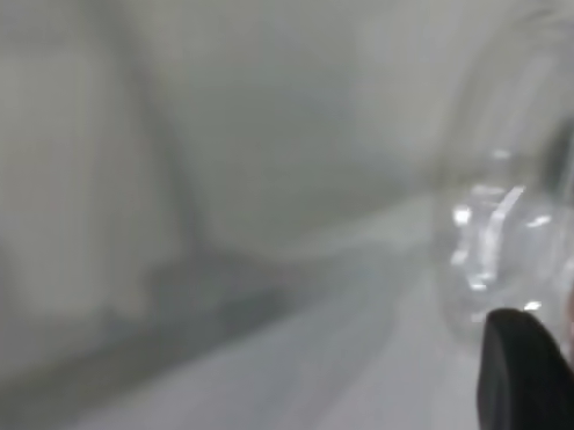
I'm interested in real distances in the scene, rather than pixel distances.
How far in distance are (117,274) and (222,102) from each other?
30 mm

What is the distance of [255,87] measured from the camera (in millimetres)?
113

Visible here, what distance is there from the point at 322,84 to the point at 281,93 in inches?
0.41

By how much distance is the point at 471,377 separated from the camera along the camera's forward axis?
0.19 metres

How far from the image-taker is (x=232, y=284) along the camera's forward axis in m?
0.12

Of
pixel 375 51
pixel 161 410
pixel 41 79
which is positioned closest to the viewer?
pixel 41 79

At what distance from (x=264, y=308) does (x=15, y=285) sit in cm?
4.6

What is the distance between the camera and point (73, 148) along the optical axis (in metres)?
0.09

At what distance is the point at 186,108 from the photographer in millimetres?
103

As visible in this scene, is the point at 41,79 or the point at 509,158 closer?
the point at 41,79

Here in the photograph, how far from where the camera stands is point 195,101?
0.10 metres

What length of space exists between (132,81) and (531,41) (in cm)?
11.8

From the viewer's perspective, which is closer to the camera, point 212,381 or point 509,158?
point 212,381

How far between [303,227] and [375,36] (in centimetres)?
3.9

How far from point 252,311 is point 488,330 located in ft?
0.14

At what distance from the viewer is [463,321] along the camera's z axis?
0.18 m

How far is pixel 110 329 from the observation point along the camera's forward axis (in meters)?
0.10

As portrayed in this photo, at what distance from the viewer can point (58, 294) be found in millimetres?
94

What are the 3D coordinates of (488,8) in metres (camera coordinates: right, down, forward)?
(0.046, -0.047, 0.160)

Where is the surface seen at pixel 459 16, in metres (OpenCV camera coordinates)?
(0.037, -0.043, 0.152)

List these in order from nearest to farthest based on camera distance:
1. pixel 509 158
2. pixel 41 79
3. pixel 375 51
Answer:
1. pixel 41 79
2. pixel 375 51
3. pixel 509 158

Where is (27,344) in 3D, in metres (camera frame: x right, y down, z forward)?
(-0.033, 0.016, 0.092)

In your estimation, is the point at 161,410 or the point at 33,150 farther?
the point at 161,410
